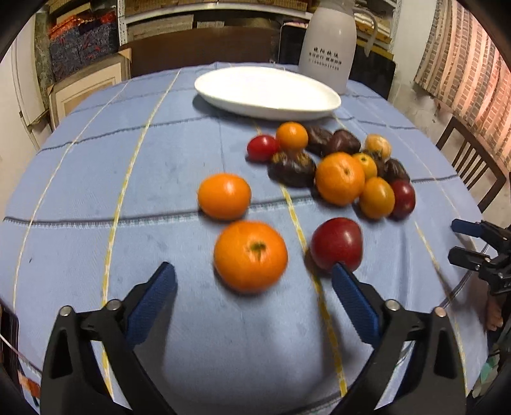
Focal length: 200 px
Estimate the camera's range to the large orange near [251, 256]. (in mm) 102mm
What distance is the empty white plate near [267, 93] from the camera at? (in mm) 330mm
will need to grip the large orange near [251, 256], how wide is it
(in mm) 44mm
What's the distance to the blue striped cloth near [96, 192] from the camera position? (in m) 0.164m
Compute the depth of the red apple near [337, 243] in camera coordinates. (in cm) 11.4cm
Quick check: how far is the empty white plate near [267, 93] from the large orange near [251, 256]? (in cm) 34.0cm
